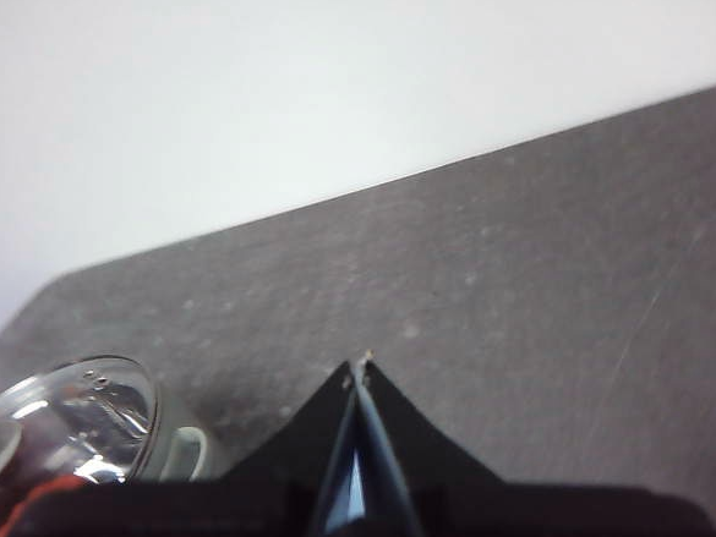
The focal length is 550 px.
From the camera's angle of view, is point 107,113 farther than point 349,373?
Yes

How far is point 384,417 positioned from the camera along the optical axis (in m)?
0.098

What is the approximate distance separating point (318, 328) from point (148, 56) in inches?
18.55

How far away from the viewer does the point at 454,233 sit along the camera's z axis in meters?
0.656

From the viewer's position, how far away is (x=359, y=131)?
0.799 metres

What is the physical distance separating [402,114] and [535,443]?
1.668ft

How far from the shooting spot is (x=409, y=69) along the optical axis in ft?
2.409

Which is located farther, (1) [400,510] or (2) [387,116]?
(2) [387,116]

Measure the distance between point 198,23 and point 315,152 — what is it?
230 millimetres

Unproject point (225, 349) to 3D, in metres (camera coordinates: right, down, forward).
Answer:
(-0.157, 0.096, 0.654)

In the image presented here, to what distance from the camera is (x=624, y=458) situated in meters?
0.373

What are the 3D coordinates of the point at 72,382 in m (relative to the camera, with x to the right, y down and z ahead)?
(-0.241, 0.096, 0.468)

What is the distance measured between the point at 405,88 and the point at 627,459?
0.544 meters

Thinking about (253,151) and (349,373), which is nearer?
(349,373)

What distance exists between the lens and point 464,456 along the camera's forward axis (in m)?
0.087

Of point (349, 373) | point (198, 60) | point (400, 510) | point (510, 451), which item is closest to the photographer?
point (400, 510)

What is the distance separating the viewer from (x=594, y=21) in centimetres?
66.4

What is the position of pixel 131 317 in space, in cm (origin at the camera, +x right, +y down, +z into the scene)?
(-33.2, 7.2, 81.1)

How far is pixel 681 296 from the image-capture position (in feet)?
1.495

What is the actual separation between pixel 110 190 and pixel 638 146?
794 mm

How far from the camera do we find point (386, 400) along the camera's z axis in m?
0.107

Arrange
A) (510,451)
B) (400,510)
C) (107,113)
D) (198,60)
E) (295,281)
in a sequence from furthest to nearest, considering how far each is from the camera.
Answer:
(107,113), (198,60), (295,281), (510,451), (400,510)

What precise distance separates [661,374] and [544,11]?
18.30 inches
